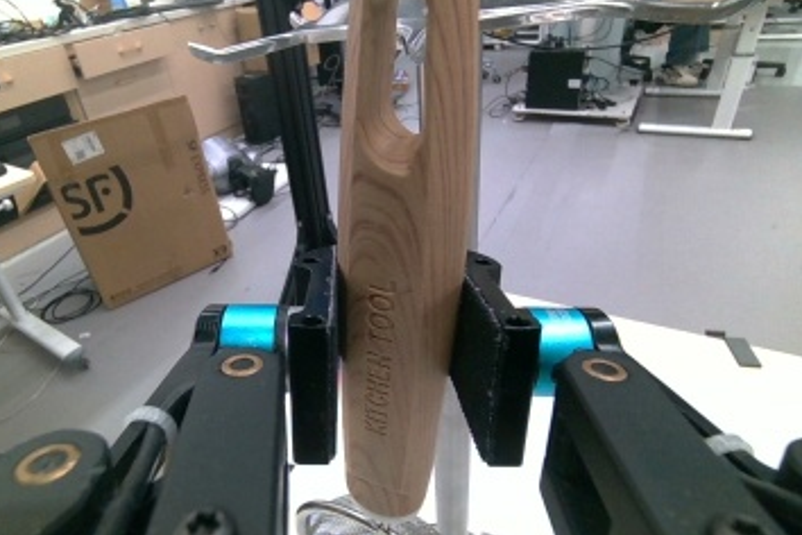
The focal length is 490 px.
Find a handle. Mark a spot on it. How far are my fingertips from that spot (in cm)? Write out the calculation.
Where the fingertips would meet: at (386, 297), depth ≈ 11.4 cm
Handle: at (406, 168), depth ≈ 8.4 cm
Forward = object depth − fingertip depth = 8.4 − 11.4 = -3.0 cm
Right of the fingertips ≈ 0.1 cm
Down from the fingertips ≈ -2.4 cm
Total distance = √(forward² + right² + down²) = √((-3.0)² + 0.1² + (-2.4)²) = 3.8 cm
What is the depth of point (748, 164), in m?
2.222
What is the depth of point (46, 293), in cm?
198.5
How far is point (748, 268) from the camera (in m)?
1.618
